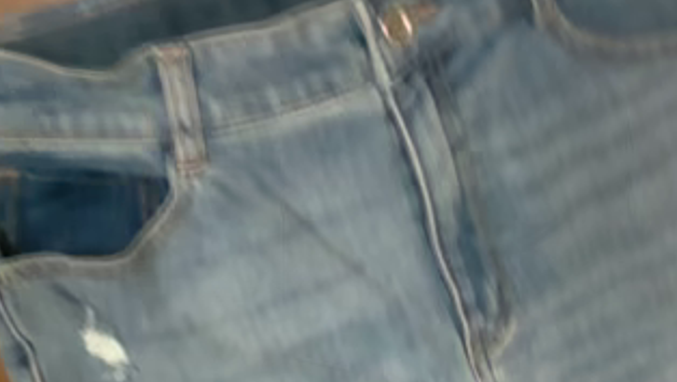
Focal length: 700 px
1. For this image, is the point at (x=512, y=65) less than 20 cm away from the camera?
no
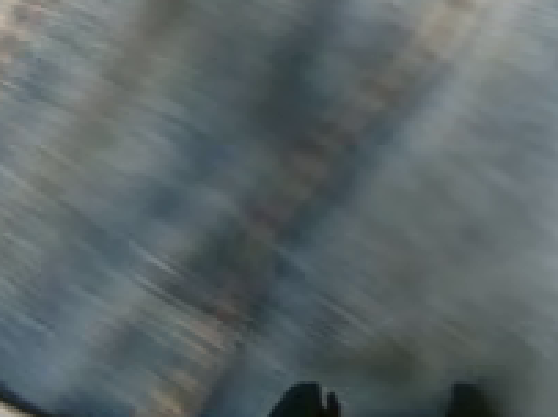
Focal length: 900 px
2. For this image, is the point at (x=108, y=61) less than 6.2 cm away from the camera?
no
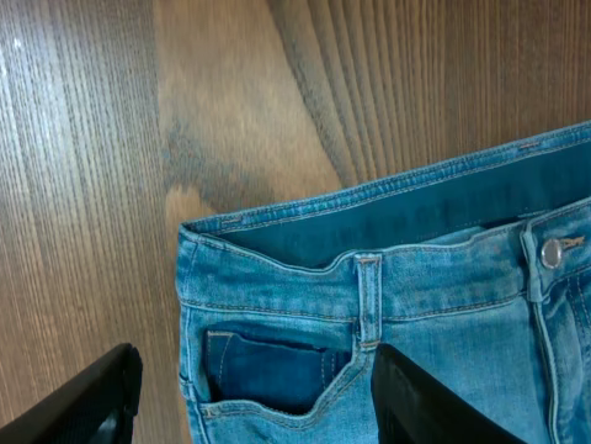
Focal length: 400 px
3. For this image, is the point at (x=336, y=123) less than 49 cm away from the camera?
yes
